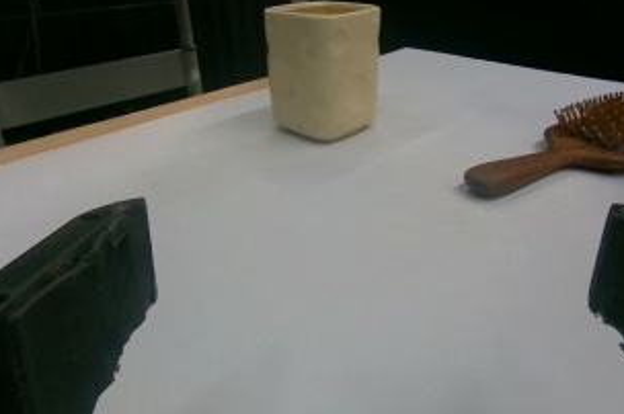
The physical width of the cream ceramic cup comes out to 9.6 centimetres.
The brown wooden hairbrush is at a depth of 36.5 centimetres.
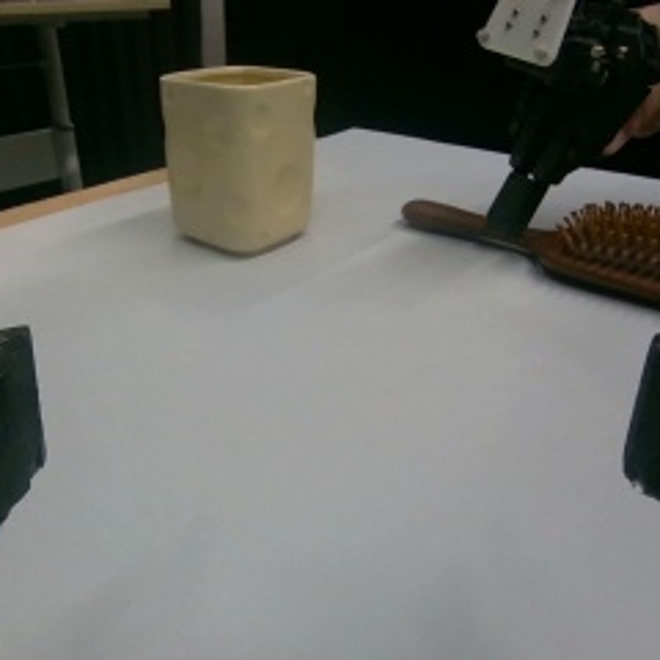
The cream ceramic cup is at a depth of 35.1 centimetres.
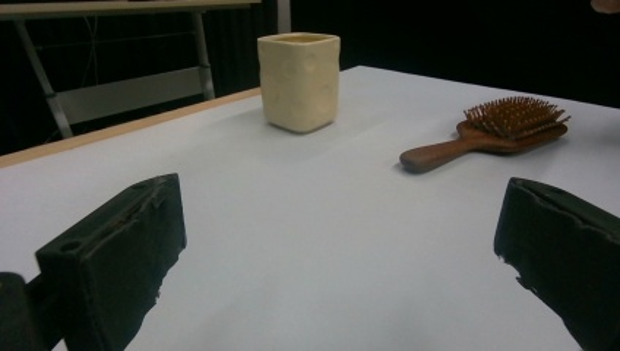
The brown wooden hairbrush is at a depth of 36.6 centimetres.
